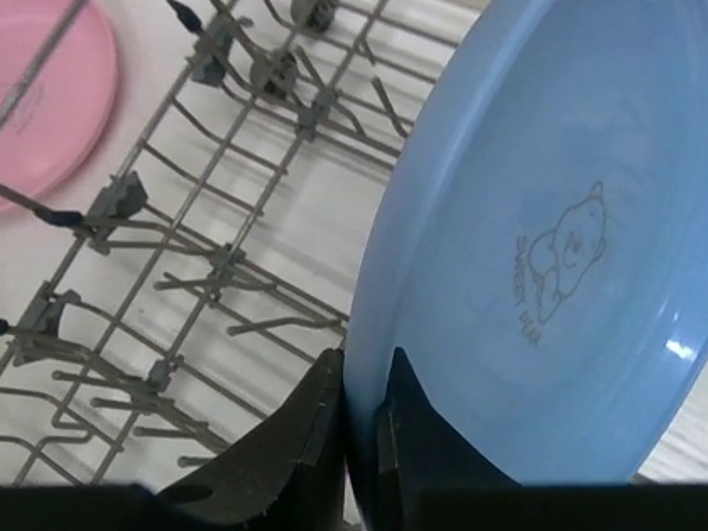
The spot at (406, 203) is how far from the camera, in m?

0.110 meters

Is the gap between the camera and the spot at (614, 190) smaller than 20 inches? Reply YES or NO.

YES

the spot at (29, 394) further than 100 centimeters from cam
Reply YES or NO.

NO

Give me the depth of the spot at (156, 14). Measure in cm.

50.3 centimeters

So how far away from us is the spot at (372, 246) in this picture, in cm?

11.5 centimeters

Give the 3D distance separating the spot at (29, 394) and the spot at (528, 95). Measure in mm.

379 millimeters

